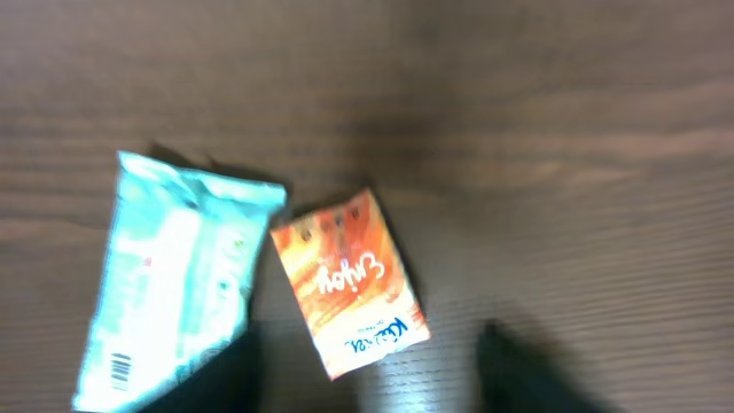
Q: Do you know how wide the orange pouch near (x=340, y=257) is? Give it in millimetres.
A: Looks like 51 millimetres.
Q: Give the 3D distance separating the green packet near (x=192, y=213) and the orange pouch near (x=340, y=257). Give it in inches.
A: approx 3.1 inches
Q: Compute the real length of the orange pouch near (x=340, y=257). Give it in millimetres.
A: Roughly 73 millimetres.
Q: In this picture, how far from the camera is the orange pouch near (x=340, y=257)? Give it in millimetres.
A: Roughly 168 millimetres.
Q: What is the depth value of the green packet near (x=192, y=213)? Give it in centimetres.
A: That's 18.2 centimetres.
